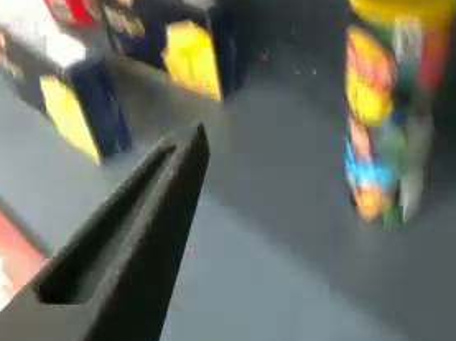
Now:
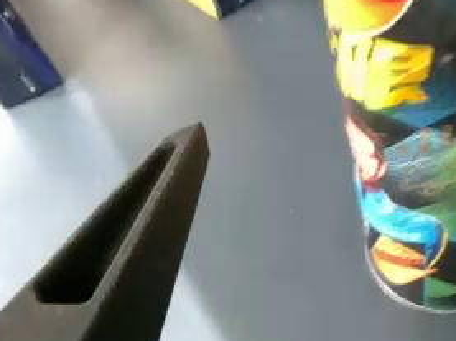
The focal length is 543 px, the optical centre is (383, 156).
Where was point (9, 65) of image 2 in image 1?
[112, 138]
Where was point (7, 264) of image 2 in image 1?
hidden
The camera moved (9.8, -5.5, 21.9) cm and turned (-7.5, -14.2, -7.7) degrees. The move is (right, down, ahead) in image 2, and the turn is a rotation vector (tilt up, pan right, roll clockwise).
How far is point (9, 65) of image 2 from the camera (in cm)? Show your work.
In image 1: (112, 138)
Lens distortion: too large to triangulate
Depth by eye ≈ 29.6 cm
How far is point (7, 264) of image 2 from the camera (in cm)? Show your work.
In image 1: hidden, so can't triangulate
Depth by eye ≈ 26.7 cm
